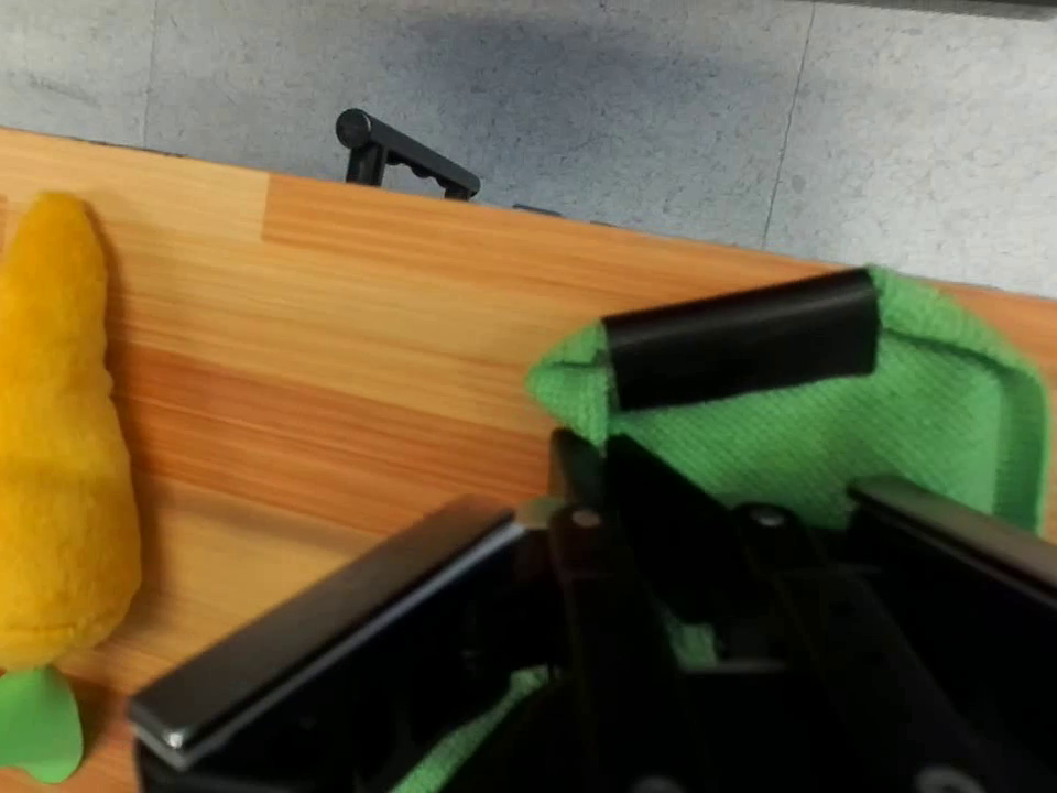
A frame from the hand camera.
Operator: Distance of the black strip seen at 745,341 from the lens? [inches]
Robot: around 6.3 inches
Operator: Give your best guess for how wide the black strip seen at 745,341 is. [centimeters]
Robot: around 2.1 centimeters
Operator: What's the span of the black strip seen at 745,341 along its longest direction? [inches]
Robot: around 2.1 inches
